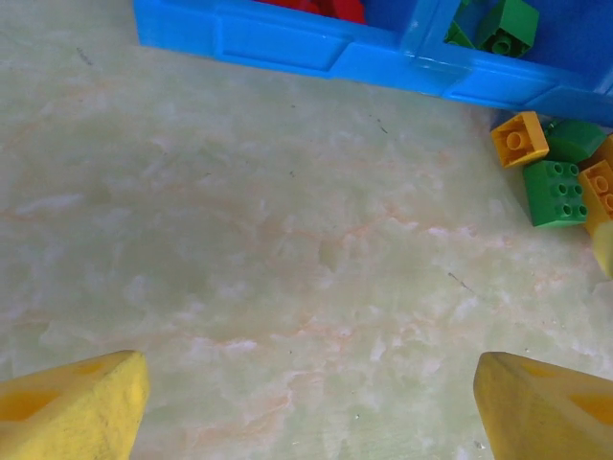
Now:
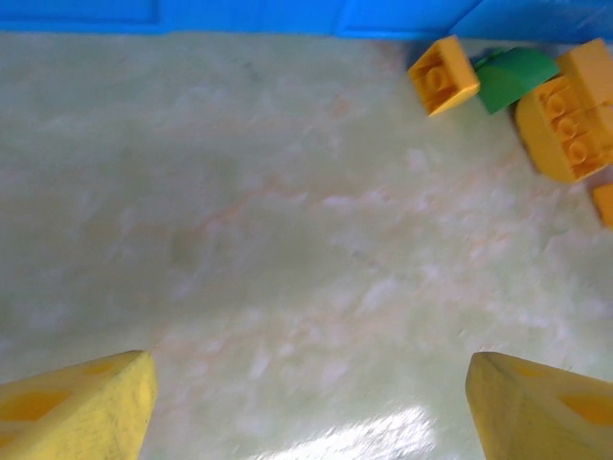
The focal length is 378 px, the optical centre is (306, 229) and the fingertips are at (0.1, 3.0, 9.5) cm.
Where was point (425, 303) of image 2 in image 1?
[500, 321]
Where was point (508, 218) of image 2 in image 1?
[564, 262]
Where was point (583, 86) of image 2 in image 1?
out of view
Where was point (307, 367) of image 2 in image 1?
[412, 359]
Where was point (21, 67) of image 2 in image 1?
[227, 103]
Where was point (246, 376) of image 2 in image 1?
[368, 358]
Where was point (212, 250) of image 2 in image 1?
[347, 256]
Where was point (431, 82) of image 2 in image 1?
[510, 142]
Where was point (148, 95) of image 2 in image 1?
[310, 133]
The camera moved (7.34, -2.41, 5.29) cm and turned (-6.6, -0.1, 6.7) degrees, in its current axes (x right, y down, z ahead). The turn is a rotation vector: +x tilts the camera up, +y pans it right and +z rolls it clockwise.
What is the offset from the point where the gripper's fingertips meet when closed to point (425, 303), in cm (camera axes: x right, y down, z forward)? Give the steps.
Same point in image 1: (500, 321)
Lens distortion: small
With the camera's turn undone = (500, 321) rotated by (6.6, 0.1, -6.7) degrees = (504, 253)
Disparity in x = 504 - 425 = 79 px
Pixels from centre = 504 - 306 = 198 px
Depth = (focal length · move right - pixels from centre · move ahead) / disparity = (378 · 7.34 - 198 · 5.29) / 79 = (2774.52 - 1047.42) / 79 = 1727.1 / 79 = 21.9 cm
Right of the camera = (x - centre x) · depth / focal length = (425 - 306) · 21.9 / 378 = 6.9 cm
Down from the camera = (y - centre y) · depth / focal length = (303 - 229) · 21.9 / 378 = 4.3 cm
Offset = (right, down, depth) - fingertips = (6.9, 4.3, 21.9) - (0.1, 3.0, 9.5) = (6.8, 1.3, 12.4) cm
Is that point where the fingertips would close? no
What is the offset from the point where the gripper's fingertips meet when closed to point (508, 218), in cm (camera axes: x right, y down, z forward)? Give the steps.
Same point in image 1: (564, 262)
Lens distortion: small
With the camera's turn undone = (564, 262) rotated by (6.6, 0.1, -6.7) degrees = (565, 188)
Disparity in x = 565 - 508 = 57 px
Pixels from centre = 565 - 306 = 259 px
Depth = (focal length · move right - pixels from centre · move ahead) / disparity = (378 · 7.34 - 259 · 5.29) / 57 = (2774.52 - 1370.11) / 57 = 1404.41 / 57 = 24.6 cm
Right of the camera ≈ 13.3 cm
Down from the camera ≈ -0.8 cm
Offset = (right, down, depth) - fingertips = (13.3, -0.8, 24.6) - (0.1, 3.0, 9.5) = (13.2, -3.8, 15.1) cm
Is that point where the fingertips would close? no
